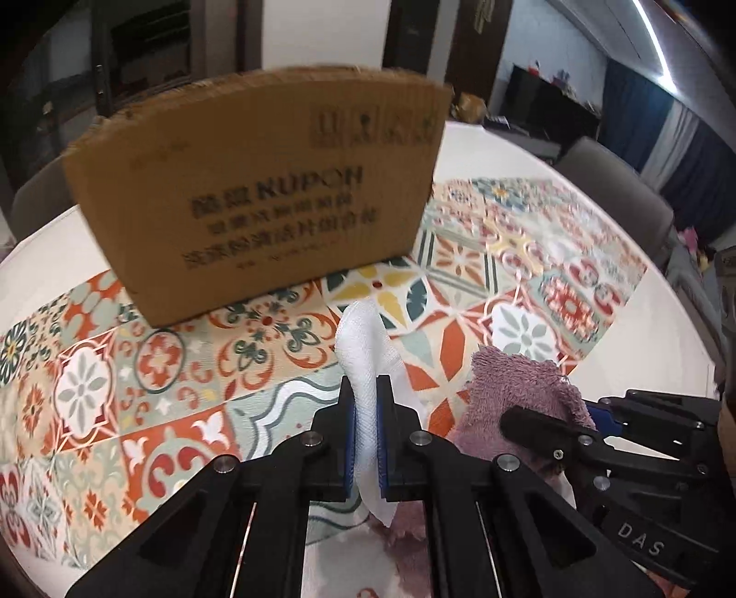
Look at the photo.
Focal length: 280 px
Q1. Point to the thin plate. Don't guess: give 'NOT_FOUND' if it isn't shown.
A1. NOT_FOUND

Q2. Depth to the white cloth, please. (in m)
Don't guess: give 'NOT_FOUND' if it isn't shown.
A2. 0.119 meters.

Q3. Is there a patterned mat in view? Reply YES or NO.
A3. YES.

Q4. Point to the fuzzy purple towel, then give the depth in m. Don't guess: give 'NOT_FOUND' if it isn't shown.
A4. <515, 382>, 0.127 meters

